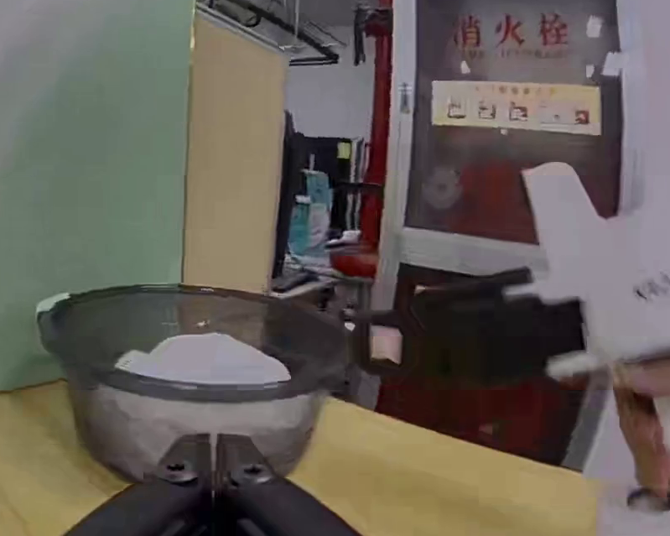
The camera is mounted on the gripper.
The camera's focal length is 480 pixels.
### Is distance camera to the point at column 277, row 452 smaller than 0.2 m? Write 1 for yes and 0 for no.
0

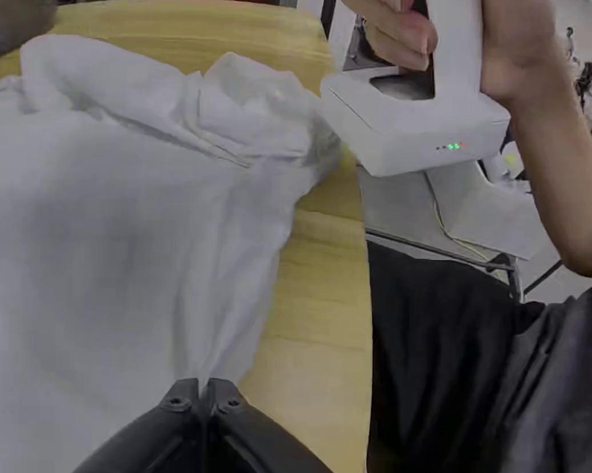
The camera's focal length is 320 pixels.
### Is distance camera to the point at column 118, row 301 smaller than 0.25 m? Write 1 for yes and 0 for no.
1

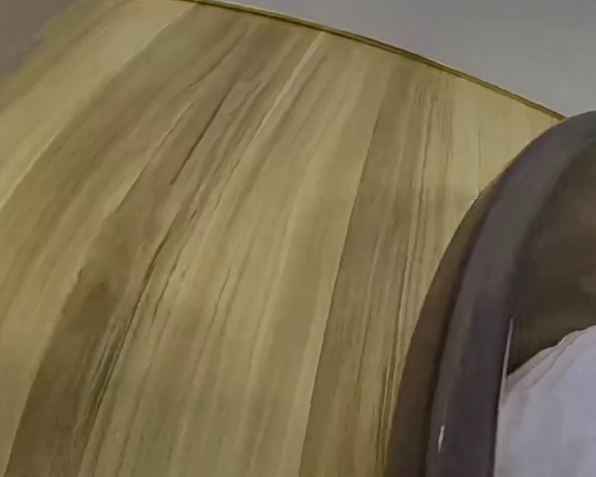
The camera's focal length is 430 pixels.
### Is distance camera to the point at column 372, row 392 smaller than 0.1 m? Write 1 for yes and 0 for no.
0

